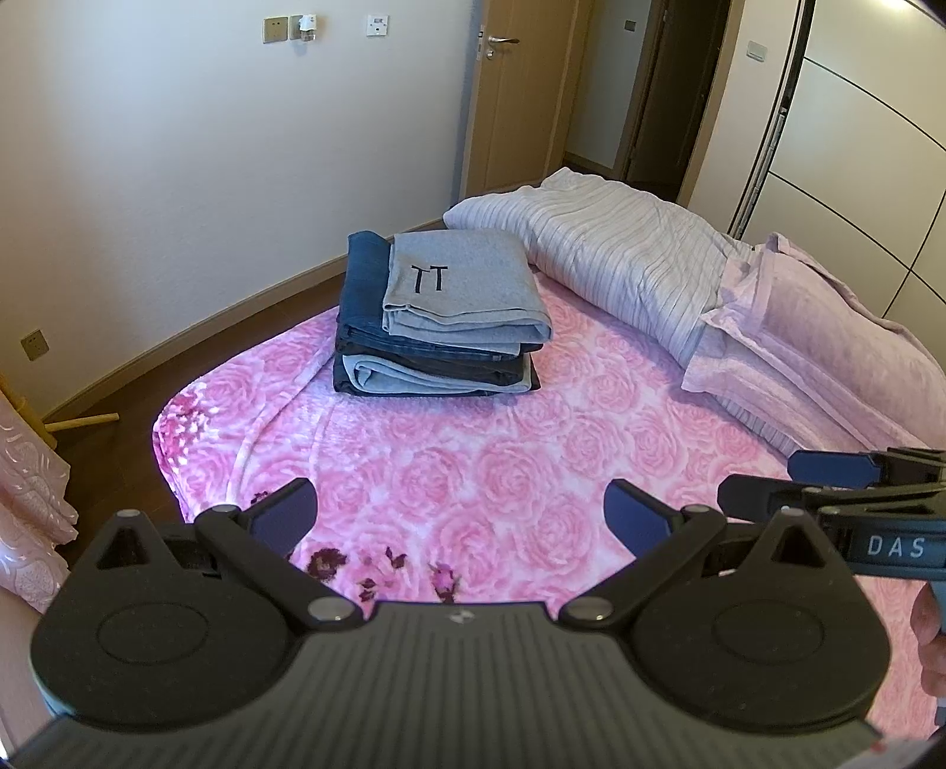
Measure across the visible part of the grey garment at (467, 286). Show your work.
Physical span ≈ 21.0 cm
Endpoints: (389, 276), (539, 296)
Span in the image = √((539 - 389)² + (296 - 276)²) = 151 px
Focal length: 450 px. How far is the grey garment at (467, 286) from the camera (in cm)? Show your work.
Depth = focal length × physical span / span in the image = 450 × 21.0 / 151 = 62.6 cm
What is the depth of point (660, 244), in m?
0.90
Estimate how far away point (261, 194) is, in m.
1.21
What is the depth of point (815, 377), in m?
0.59
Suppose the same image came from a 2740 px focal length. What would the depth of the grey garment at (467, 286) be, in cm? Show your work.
Depth = focal length × physical span / span in the image = 2740 × 21.0 / 151 = 381.1 cm
